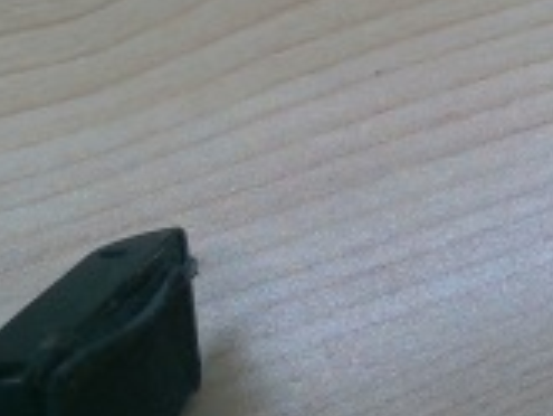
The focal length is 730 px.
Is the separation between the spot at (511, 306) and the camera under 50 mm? no
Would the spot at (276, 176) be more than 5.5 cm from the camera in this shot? yes
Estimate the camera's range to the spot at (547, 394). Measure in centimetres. It's 10.1 cm away.
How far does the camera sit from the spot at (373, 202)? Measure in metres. Roughly 0.120 m from the viewpoint.
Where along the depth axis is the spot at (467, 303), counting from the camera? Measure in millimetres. It's roughly 110 mm from the lens.
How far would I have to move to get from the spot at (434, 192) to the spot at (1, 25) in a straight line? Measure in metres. Somewhere around 0.088 m.
